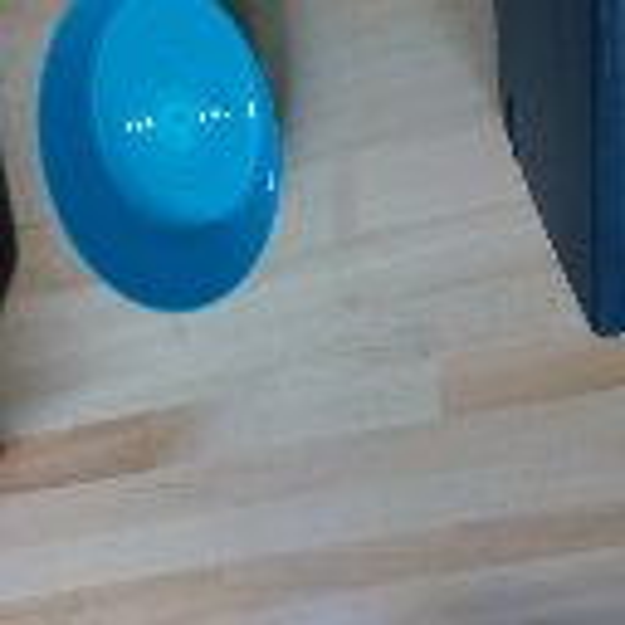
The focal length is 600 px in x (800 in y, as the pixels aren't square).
Of the point at (x=212, y=544) and the point at (x=290, y=231), the camera is closer to the point at (x=290, y=231).
The image puts the blue bowl at (x=158, y=148) at a depth of 34 centimeters.
Between the point at (x=187, y=124) and the point at (x=417, y=485), the nearer to the camera turns out to be the point at (x=187, y=124).
Looking through the camera, the point at (x=520, y=90) is about 28 centimeters away.
Measured point to point, the blue bowl at (x=158, y=148) and the point at (x=212, y=544) are 22 centimeters apart.
The distance between the camera and the point at (x=388, y=549) comes out to 44 centimeters.
The point at (x=231, y=90) is at a depth of 33 centimeters.
